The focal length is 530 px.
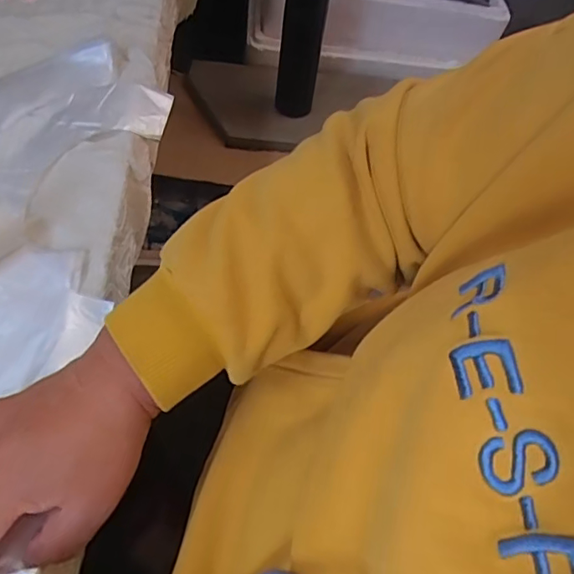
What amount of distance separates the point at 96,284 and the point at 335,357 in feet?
0.631

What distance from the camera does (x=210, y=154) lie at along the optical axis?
799 millimetres

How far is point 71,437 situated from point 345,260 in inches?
7.09

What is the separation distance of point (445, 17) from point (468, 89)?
29.02 inches

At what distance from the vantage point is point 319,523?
0.274m

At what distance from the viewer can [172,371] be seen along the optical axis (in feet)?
1.039

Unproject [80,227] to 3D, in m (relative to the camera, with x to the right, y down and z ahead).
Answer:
(-0.172, -0.051, 0.430)

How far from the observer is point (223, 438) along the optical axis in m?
0.384

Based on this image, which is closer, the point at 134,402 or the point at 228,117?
the point at 134,402

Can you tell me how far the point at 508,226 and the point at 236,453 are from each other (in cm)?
23.1

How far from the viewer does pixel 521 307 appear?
187mm

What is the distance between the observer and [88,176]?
45.5cm

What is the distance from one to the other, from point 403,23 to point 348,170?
0.715m

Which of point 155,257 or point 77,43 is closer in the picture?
point 77,43

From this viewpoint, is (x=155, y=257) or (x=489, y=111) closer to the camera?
(x=489, y=111)

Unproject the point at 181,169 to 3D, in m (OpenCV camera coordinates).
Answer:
(-0.159, -0.178, 0.775)

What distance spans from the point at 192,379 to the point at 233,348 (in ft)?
0.124

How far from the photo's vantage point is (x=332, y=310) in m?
0.330

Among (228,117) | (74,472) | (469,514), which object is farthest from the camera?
(228,117)

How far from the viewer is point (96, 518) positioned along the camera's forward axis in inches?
12.08

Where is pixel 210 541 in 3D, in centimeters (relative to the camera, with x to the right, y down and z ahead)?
(-4.9, 15.6, 35.1)

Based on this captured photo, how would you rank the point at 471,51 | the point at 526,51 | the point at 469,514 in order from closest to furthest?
the point at 469,514
the point at 526,51
the point at 471,51

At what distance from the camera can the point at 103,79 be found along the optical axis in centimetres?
50.2
